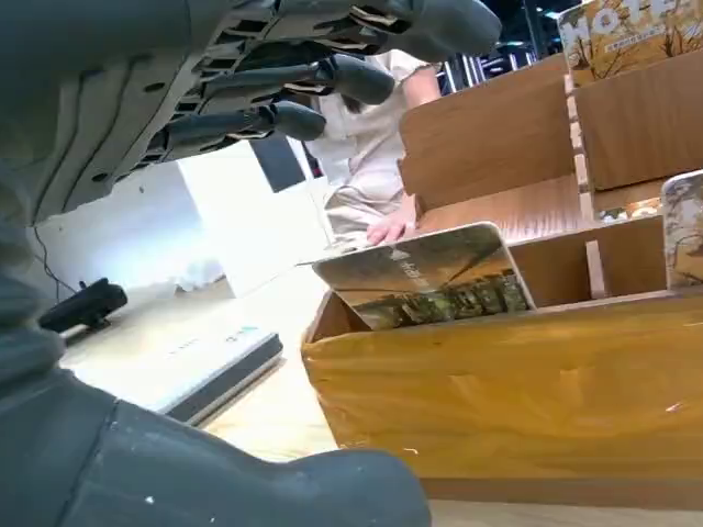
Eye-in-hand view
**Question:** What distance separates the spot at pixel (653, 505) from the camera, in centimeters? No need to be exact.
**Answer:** 14

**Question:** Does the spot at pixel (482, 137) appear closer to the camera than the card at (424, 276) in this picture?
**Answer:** no

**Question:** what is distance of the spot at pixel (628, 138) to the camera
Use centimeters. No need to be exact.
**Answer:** 21

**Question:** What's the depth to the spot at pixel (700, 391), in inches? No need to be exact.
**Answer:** 5

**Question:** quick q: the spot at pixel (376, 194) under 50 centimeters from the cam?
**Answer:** no

